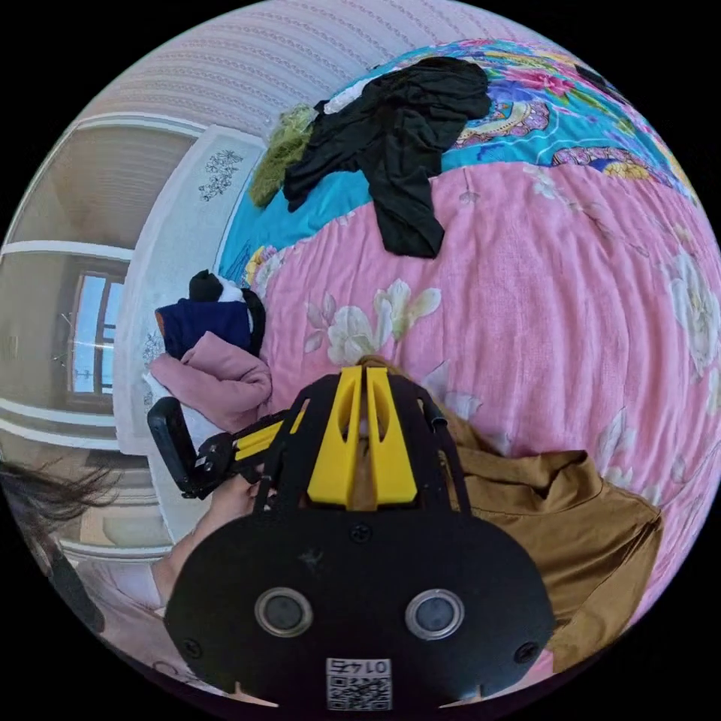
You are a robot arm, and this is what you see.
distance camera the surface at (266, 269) Close to 16.9 inches.
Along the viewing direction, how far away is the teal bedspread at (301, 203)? The teal bedspread at (301, 203) sits about 15.0 inches away.
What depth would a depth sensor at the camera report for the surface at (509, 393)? 5.6 inches or so.
